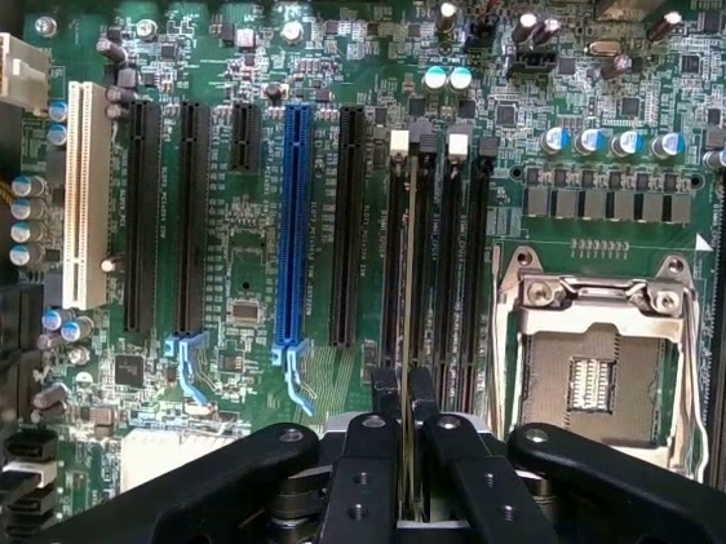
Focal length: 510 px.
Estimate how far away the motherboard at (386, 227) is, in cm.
19.6
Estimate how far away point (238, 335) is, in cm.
20.3
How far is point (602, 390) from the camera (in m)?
0.192
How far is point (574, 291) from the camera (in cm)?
18.8
